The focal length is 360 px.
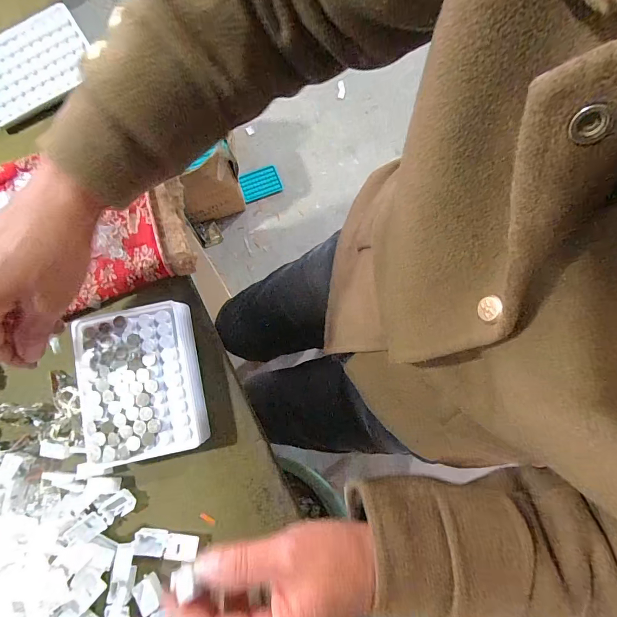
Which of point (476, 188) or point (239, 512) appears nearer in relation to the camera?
point (476, 188)

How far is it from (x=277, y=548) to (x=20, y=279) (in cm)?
22.4

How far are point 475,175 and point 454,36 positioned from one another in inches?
2.34

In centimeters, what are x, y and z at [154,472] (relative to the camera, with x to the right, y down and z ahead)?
(-14.3, 15.1, 31.8)

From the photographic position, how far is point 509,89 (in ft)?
0.528

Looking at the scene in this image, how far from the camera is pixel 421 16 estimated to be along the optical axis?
21.7 centimetres

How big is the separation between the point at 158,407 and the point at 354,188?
999 millimetres

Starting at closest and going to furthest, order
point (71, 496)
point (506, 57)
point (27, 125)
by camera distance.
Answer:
point (506, 57)
point (71, 496)
point (27, 125)

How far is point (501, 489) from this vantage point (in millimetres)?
266

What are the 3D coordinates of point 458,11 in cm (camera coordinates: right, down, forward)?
(6.1, -12.2, 15.1)

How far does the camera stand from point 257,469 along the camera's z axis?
325 mm

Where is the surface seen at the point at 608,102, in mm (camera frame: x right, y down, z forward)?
(87, -60, 110)

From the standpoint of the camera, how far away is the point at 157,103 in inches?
8.10

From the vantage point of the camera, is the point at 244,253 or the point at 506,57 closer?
the point at 506,57

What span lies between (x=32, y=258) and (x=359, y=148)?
112.6cm

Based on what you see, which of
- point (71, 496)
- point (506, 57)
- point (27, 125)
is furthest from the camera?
point (27, 125)

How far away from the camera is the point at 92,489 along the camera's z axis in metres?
0.296

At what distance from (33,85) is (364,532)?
0.522m

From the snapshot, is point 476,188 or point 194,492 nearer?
point 476,188

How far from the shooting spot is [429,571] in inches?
8.70

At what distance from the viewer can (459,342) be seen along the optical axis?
0.221 metres

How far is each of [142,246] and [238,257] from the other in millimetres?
742

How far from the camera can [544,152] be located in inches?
4.81
